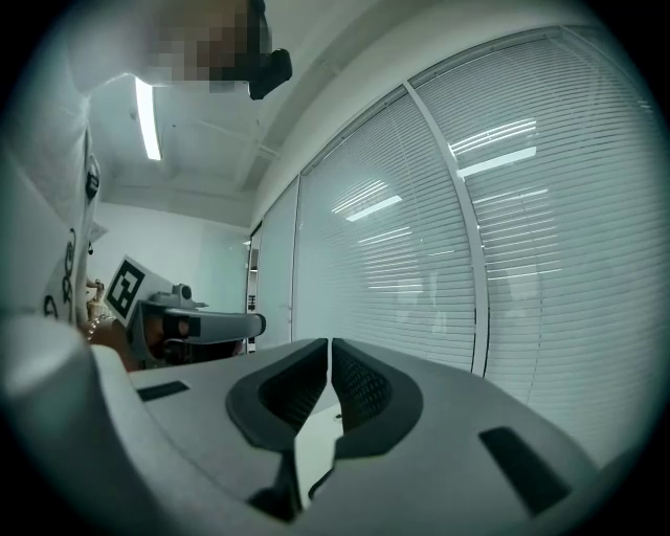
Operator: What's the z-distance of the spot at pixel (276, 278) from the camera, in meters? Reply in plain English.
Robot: From the lens, the spot at pixel (276, 278) is about 1.365 m away.
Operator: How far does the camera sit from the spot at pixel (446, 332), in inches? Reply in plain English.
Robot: Looking through the camera, the spot at pixel (446, 332) is about 16.0 in away.
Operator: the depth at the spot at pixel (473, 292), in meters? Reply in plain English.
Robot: The spot at pixel (473, 292) appears at a camera distance of 0.365 m.
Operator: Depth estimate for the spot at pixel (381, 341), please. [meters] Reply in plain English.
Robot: Along the camera's viewing axis, the spot at pixel (381, 341) is 0.572 m out.
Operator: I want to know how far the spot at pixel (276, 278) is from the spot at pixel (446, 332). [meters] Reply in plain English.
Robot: distance from the spot at pixel (276, 278) to the spot at pixel (446, 332) is roughly 1.295 m
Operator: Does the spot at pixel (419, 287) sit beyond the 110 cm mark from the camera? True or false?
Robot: false
